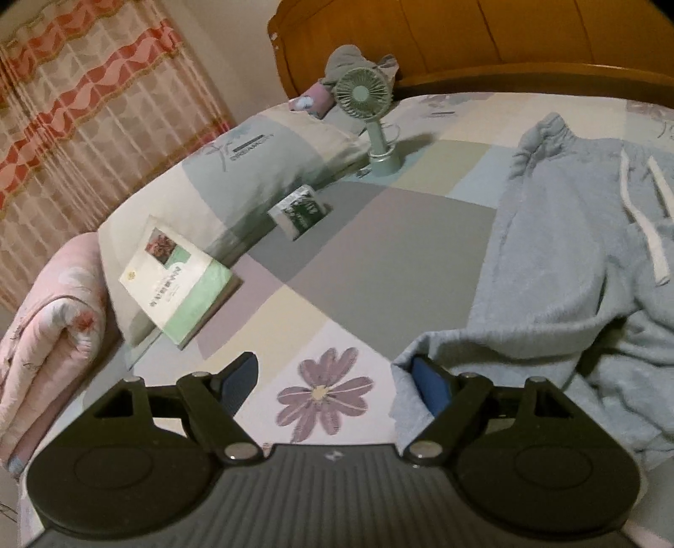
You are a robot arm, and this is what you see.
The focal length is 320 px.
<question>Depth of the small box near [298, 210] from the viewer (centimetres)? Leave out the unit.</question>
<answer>52.3</answer>
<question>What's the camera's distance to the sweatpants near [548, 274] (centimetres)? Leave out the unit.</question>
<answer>23.9</answer>
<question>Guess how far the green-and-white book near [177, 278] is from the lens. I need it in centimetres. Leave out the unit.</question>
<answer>53.2</answer>
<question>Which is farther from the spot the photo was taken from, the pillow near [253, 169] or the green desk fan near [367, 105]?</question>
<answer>pillow</answer>
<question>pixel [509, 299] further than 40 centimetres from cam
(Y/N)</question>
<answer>N.</answer>
